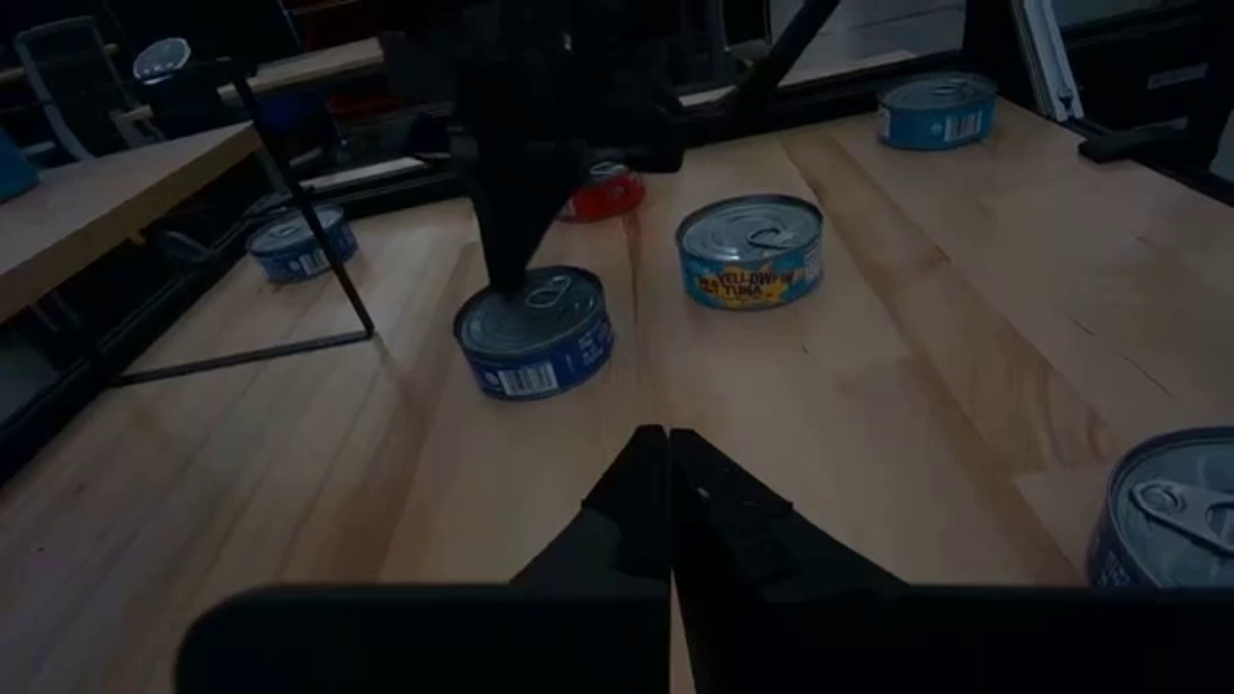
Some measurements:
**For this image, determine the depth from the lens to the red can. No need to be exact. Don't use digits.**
forty-nine centimetres

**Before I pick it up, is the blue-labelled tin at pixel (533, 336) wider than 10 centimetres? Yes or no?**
no

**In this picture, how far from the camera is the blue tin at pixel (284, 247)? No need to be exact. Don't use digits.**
fifty centimetres

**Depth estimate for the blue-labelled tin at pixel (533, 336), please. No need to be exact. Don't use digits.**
thirty-two centimetres

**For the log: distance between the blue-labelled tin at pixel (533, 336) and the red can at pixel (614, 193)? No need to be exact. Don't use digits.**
twenty-one centimetres

